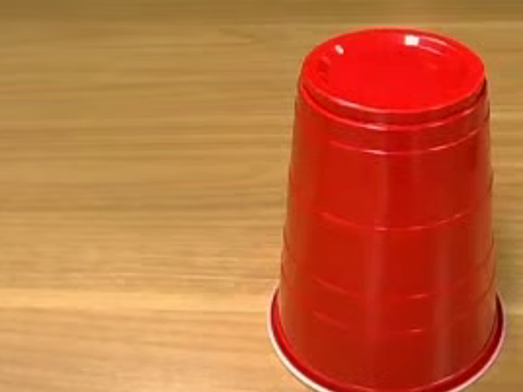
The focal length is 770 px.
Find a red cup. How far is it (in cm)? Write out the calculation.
Position in the image: (387, 307)
Edges: (287, 217), (490, 217)
Size in the image = 490 − 287 = 203 px
Real size ≈ 7.1 cm
Distance = focal length × real size ÷ size in the image = 770 × 7.1 ÷ 203 = 26.9 cm
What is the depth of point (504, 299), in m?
0.32
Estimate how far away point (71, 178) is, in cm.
39.8
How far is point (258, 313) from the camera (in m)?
0.32
